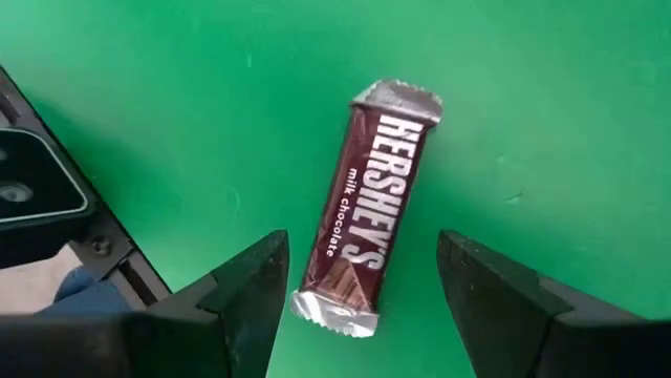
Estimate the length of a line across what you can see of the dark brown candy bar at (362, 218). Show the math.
Actual size ~ 8.8 cm
Edge pixels: (328, 328), (405, 84)
Apparent size = sqrt((405 - 328)**2 + (328 - 84)**2) = 256 px
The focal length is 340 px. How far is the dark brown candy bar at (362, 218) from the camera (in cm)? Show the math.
Distance from the camera = focal length * actual size / apparent size = 340 * 8.8 / 256 = 11.7 cm
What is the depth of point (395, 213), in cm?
11.4
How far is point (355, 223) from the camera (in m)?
0.12
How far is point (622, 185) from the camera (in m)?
0.11
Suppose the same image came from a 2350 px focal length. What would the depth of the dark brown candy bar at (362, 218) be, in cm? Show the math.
Distance from the camera = focal length * actual size / apparent size = 2350 * 8.8 / 256 = 80.8 cm
